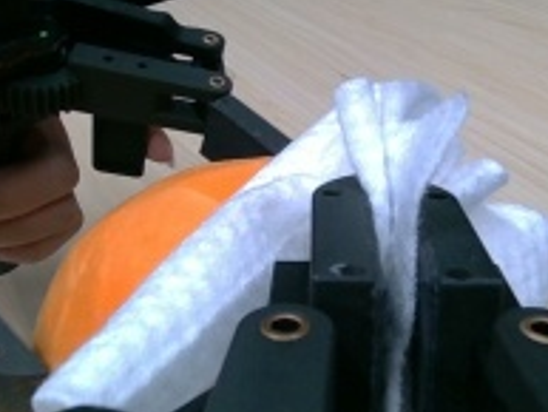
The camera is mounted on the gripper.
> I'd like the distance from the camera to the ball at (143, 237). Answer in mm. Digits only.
141
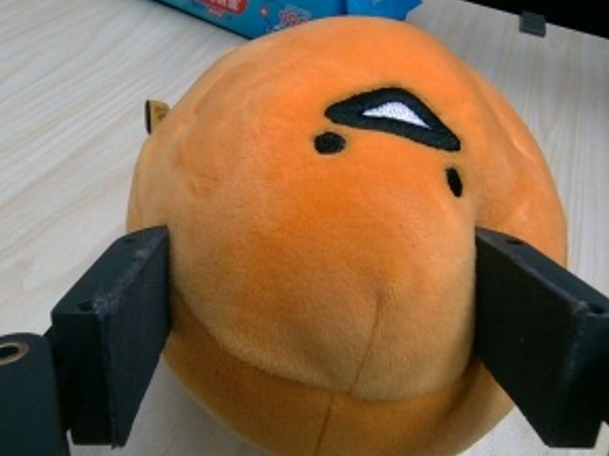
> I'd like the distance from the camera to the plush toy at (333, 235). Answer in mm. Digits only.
75
